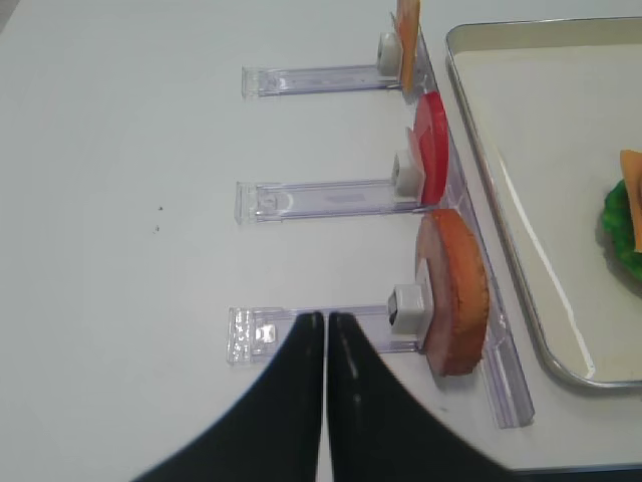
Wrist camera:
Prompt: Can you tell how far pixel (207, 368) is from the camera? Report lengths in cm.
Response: 29.6 cm

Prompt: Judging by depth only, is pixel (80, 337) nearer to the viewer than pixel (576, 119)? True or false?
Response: True

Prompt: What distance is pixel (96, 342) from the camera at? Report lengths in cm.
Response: 30.9 cm

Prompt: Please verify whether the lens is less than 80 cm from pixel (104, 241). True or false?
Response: True

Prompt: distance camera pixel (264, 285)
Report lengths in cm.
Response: 32.2 cm

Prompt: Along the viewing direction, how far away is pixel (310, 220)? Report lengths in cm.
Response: 34.7 cm

